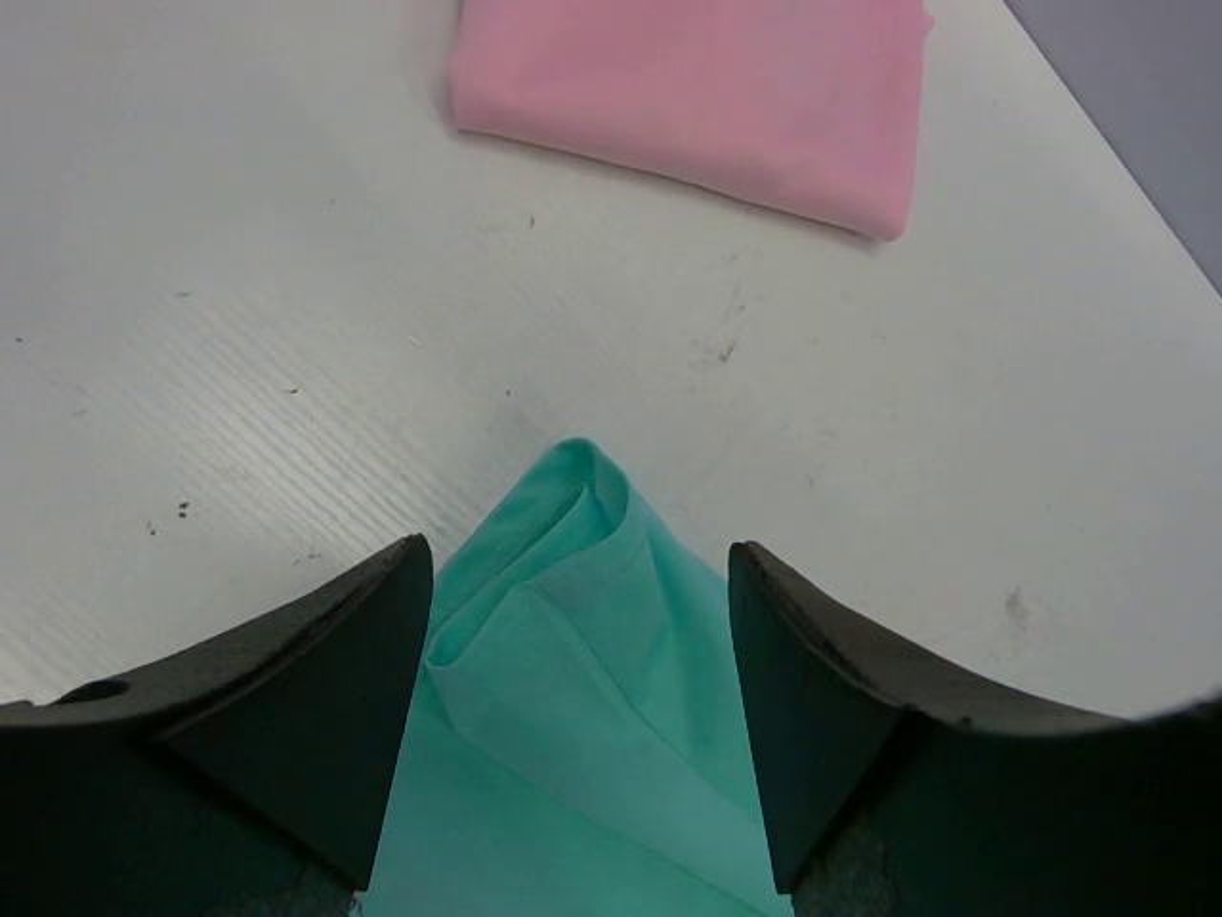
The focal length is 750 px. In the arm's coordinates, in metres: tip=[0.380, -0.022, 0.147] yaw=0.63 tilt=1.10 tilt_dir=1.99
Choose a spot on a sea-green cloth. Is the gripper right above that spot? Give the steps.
Sea-green cloth: at (575, 782)
Where the gripper would land: (458, 571)
Offset right in the image ≈ 0.037 m
Offset up in the image ≈ -0.069 m
Image right, in the arm's axes = (cos(yaw), sin(yaw)) = (cos(0.63), sin(0.63)) = (0.808, 0.589)
Image up, in the arm's axes = (-sin(yaw), cos(yaw)) = (-0.589, 0.808)
Move = offset right * image right + offset up * image up = 0.037 * (0.808, 0.589) + (-0.069) * (-0.589, 0.808) = (0.071, -0.034) m
Goal = tip + move = (0.380, -0.022) + (0.071, -0.034) = (0.451, -0.056) m
Length of the move = sqrt(0.071^2 + (-0.034)^2) = 0.079 m
Lined up (within 0.02 m)? 0.079 >= 0.02, so no
